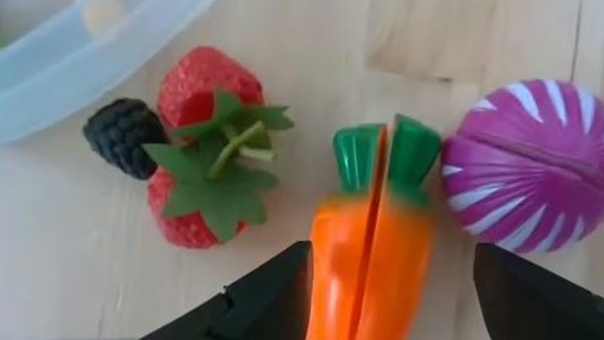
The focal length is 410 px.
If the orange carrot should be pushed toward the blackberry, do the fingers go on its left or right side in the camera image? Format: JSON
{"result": "right"}
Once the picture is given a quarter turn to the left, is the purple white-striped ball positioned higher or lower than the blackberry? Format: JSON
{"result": "higher"}
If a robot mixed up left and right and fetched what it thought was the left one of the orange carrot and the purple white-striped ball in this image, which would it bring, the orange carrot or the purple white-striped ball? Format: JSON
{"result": "the purple white-striped ball"}
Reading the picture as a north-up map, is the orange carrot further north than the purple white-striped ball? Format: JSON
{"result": "no"}
